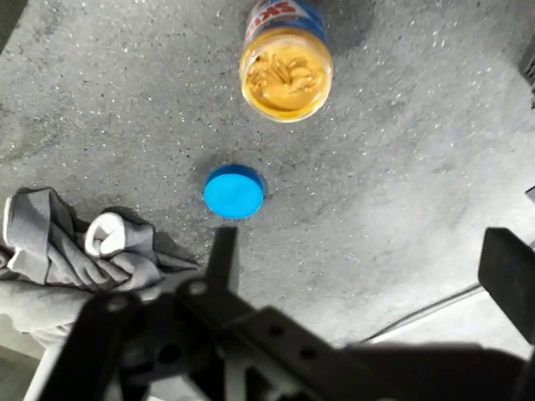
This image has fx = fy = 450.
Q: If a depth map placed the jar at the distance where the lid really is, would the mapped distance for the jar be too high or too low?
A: Too high.
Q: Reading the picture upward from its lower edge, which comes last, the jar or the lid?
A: The jar.
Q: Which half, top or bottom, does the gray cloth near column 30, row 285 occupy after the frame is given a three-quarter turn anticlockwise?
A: Top.
